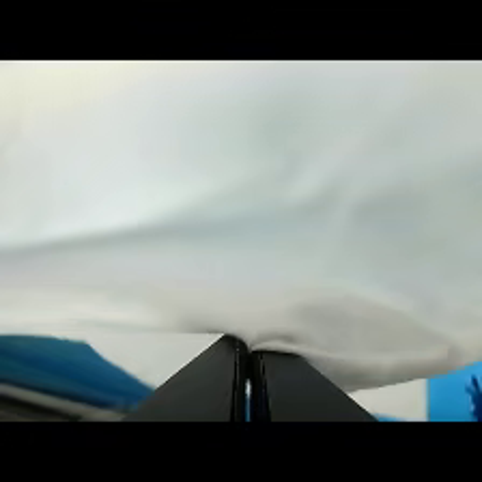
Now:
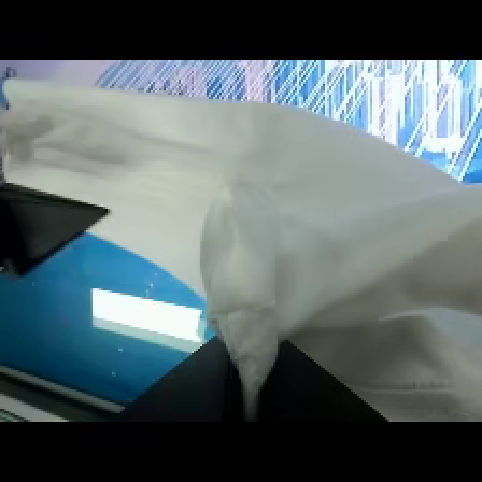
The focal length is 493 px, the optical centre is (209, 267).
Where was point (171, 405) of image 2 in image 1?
on the gripper
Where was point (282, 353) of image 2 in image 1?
on the gripper
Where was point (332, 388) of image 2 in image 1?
on the gripper
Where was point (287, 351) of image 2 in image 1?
on the gripper
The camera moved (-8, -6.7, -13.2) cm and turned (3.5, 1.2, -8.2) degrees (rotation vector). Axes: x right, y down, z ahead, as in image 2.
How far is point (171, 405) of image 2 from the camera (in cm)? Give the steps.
Same point in image 1: it moves with the camera, so can't triangulate
Depth ≈ 10.5 cm
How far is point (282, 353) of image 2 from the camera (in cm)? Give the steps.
Same point in image 1: it moves with the camera, so can't triangulate
Depth ≈ 13.9 cm
